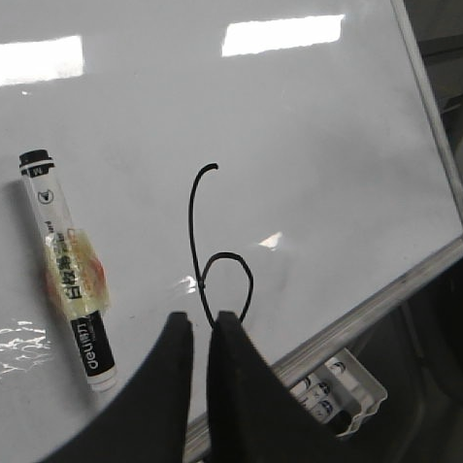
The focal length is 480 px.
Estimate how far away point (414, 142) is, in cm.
47.2
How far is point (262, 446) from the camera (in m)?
0.064
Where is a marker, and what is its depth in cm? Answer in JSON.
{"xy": [75, 276], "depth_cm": 23.0}
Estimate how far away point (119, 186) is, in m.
0.276
